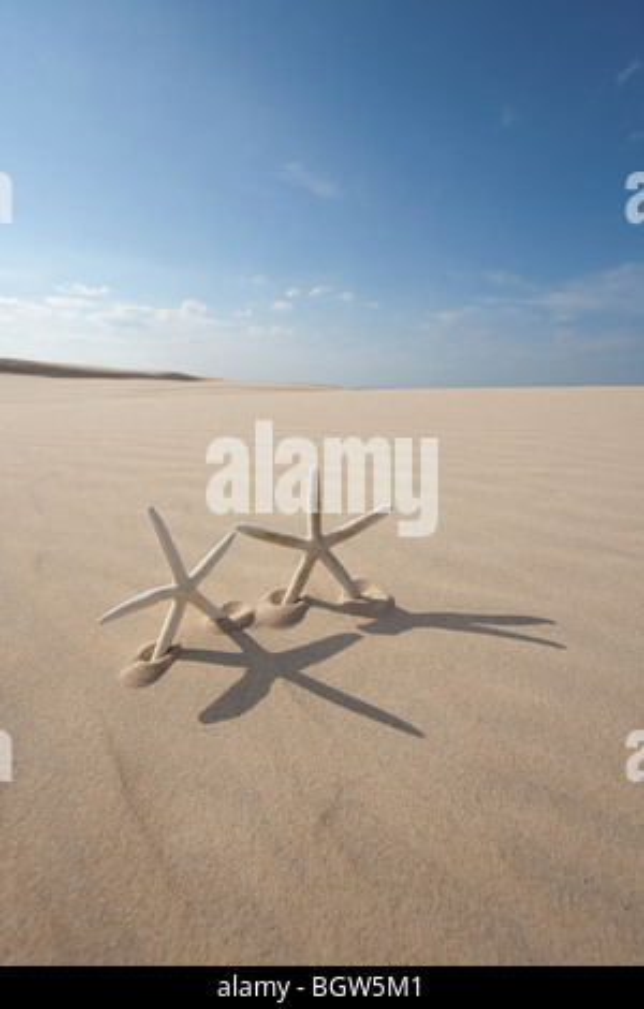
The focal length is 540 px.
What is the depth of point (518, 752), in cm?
32.2
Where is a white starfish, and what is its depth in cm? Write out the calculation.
Position in the image: (174, 589)
Edges: (153, 657), (228, 533)
Size in pixels = sqrt((228 - 153)^2 + (657 - 533)^2) = 145 px
True size ≈ 11.0 cm
Distance = focal length * true size / size in pixels = 540 * 11.0 / 145 = 41.0 cm
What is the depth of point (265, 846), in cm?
28.1
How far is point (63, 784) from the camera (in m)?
0.311
